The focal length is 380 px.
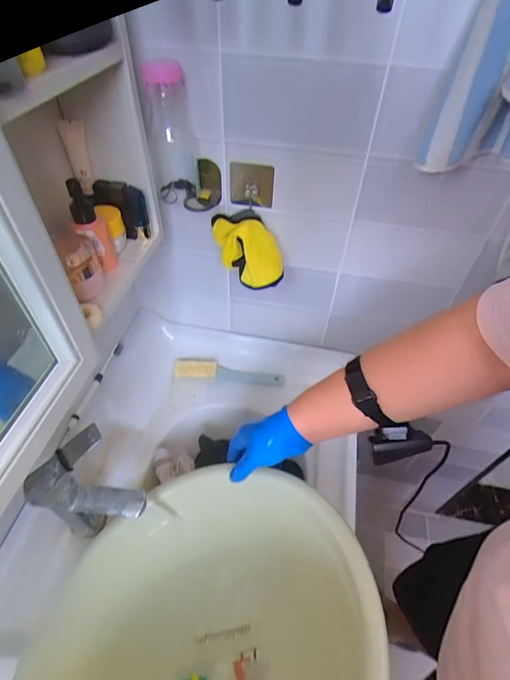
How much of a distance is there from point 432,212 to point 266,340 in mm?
424

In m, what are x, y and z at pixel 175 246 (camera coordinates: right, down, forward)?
(-0.153, -0.179, 0.730)

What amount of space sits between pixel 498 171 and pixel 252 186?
0.350m

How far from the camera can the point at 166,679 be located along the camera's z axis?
1.735ft

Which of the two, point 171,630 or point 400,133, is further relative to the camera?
point 171,630

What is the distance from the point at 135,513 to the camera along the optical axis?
0.522 meters

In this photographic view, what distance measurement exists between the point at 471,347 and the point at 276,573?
1.491 ft

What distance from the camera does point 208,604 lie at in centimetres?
57.9

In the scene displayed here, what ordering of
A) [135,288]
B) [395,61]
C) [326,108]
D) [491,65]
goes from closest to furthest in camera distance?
[491,65], [395,61], [326,108], [135,288]

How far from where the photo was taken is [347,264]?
2.248 ft

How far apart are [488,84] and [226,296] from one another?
0.563 meters

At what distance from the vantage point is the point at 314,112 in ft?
2.037

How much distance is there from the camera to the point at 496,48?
0.377 m

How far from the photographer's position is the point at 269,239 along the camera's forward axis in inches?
25.72

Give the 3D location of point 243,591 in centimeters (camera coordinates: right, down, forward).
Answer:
(-1.7, 38.3, 58.1)

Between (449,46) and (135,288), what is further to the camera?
(135,288)

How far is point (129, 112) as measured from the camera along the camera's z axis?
485 millimetres

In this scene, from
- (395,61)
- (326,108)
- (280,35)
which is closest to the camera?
(280,35)

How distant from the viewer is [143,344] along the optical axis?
0.825 m

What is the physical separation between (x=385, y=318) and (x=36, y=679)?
0.765 meters

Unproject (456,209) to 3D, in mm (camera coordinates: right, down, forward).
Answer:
(305, -198, 576)

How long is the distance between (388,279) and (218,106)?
0.403m

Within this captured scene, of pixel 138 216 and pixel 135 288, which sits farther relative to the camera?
pixel 135 288
